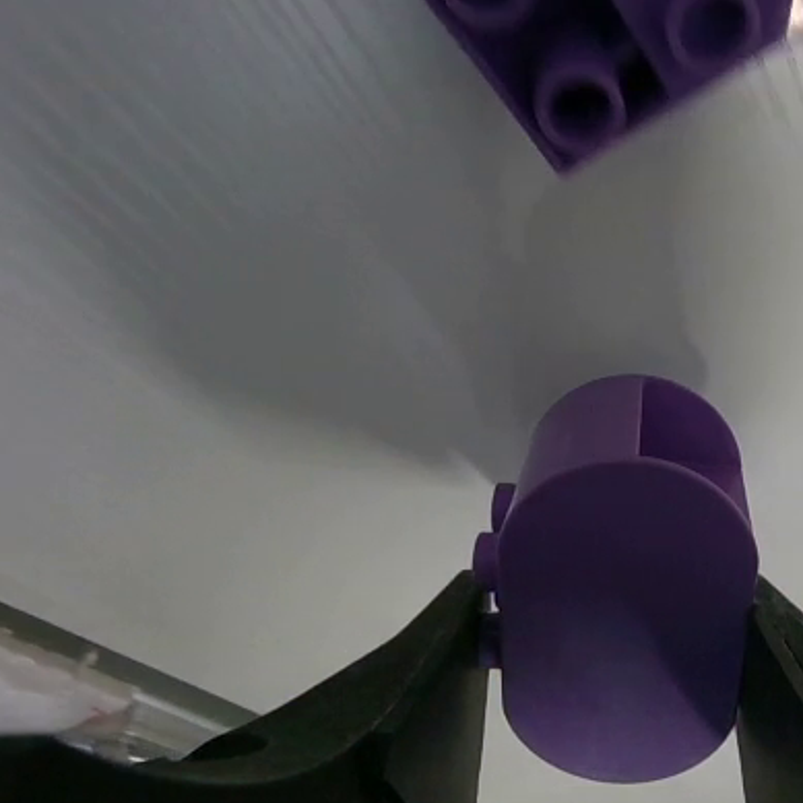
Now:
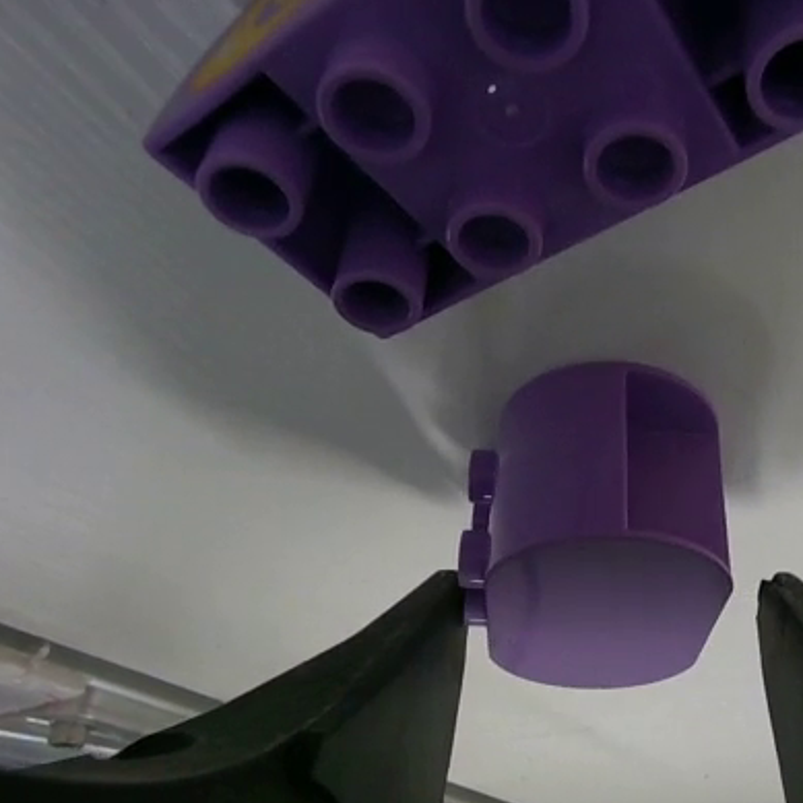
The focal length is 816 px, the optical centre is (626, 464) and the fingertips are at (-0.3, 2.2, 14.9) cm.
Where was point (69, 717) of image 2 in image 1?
[111, 734]
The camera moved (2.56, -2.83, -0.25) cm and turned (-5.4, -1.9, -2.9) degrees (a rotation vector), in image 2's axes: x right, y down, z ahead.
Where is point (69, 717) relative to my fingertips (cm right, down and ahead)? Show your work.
Same point in image 1: (111, 734)
Lens distortion: small
With the camera's turn undone = (111, 734) rotated by (5.4, 1.9, 2.9) degrees = (149, 622)
Parallax in y = 622 - 717 = -95 px
Pixels from centre = 622 - 464 = 158 px
Depth = (focal length * move down - pixels from centre * move ahead) / parallax = (816 * (-2.83) - 158 * (-0.25)) / (-95) = (-2309.28 - (-39.5)) / (-95) = -2269.78 / (-95) = 23.9 cm
Right of the camera ~ -16.6 cm
Down from the camera ~ 7.5 cm
From the fingertips = (right, down, depth) - fingertips = (-16.6, 7.5, 23.9) - (-0.3, 2.2, 14.9) = (-16.3, 5.3, 9.0) cm
Is that point where the fingertips would close? no
